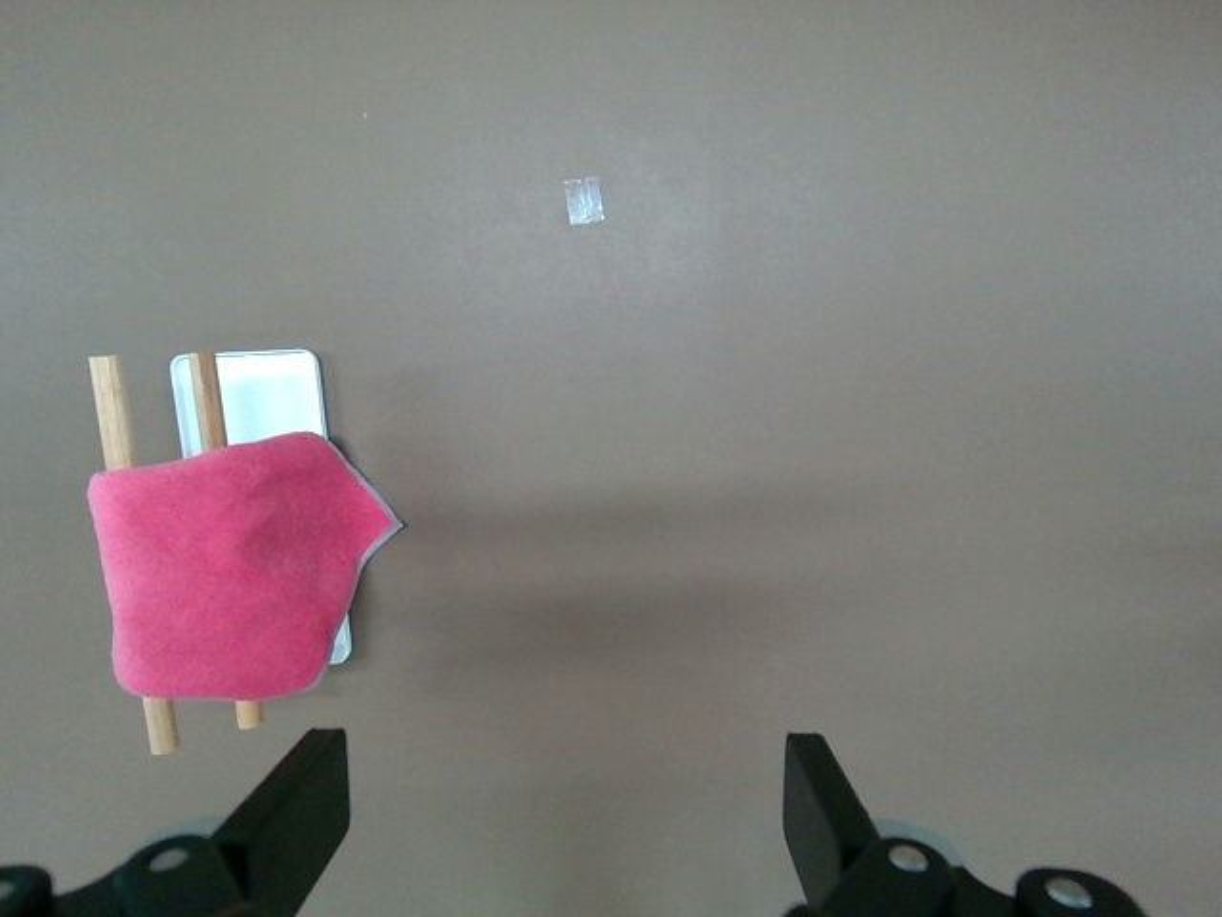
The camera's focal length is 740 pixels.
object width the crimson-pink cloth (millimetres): 171
